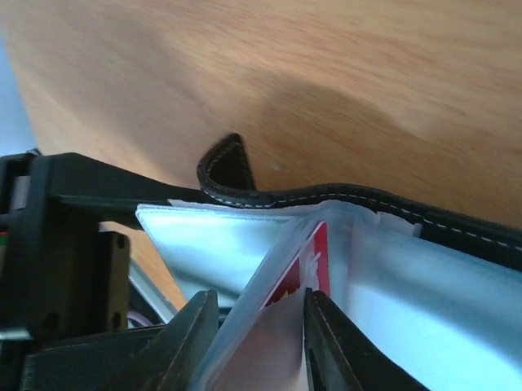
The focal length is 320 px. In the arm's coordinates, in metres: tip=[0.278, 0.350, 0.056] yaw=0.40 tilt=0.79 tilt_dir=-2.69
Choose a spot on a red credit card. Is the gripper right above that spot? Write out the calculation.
Red credit card: at (314, 253)
Spot straight below the gripper: (342, 243)
Offset right in the image ≈ 0.007 m, after correcting for the viewing angle (in raw pixels, the point is left of the landing spot)
Offset up in the image ≈ 0.017 m, after correcting for the viewing angle (in raw pixels, the point is below the landing spot)
Image right, in the arm's axes = (cos(yaw), sin(yaw)) = (cos(0.40), sin(0.40)) = (0.921, 0.389)
Image up, in the arm's axes = (-sin(yaw), cos(yaw)) = (-0.389, 0.921)
Move = offset right · image right + offset up · image up = 0.007 · (0.921, 0.389) + 0.017 · (-0.389, 0.921) = (0.000, 0.018) m
New position = tip + move = (0.278, 0.350) + (0.000, 0.018) = (0.278, 0.368) m
Distance to move = √(0.000² + 0.018²) = 0.018 m
Lined up (within 0.02 m)? 0.018 < 0.02, so yes
